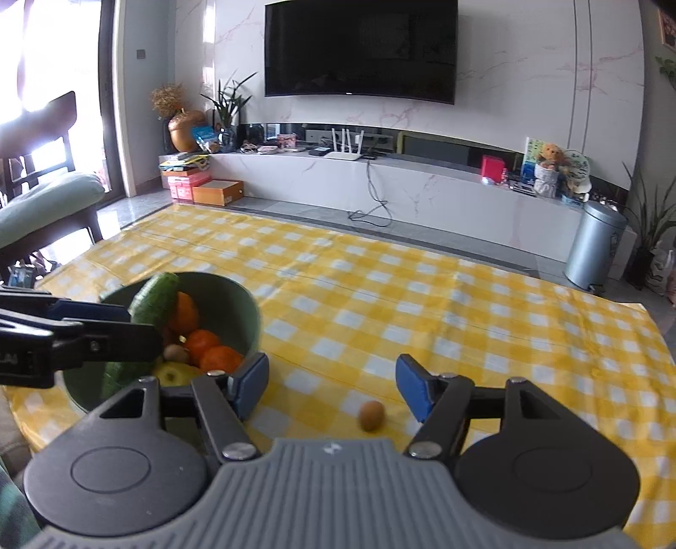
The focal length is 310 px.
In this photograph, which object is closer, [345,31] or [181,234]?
[181,234]

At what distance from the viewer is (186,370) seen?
229mm

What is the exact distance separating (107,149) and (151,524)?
2989mm

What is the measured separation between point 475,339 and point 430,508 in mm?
356

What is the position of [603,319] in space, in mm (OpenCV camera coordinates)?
(447, 59, 378)

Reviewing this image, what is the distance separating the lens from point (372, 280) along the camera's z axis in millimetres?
466

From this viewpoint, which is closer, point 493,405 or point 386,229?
point 493,405

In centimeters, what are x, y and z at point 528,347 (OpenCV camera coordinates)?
(24.7, 7.9, 33.9)

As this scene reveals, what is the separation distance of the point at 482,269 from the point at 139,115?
9.221ft

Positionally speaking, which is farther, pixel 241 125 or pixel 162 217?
pixel 241 125

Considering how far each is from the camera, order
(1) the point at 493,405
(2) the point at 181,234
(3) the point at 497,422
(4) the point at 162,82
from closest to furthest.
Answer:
(1) the point at 493,405 → (3) the point at 497,422 → (2) the point at 181,234 → (4) the point at 162,82

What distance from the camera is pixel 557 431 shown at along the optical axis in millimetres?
52

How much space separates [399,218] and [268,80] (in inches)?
49.20

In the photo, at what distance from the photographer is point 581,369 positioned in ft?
0.978

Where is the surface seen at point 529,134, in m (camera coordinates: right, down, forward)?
(1.093, -0.838, 1.373)

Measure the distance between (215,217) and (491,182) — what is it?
140.5cm

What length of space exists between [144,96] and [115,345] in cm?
289.7

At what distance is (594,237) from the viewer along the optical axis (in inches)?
42.39

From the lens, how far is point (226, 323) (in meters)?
0.322

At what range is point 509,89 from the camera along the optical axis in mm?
1295

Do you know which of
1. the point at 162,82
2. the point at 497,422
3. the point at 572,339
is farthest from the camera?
the point at 162,82

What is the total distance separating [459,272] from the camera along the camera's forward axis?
48.8 centimetres

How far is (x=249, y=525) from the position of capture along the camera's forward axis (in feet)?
0.119
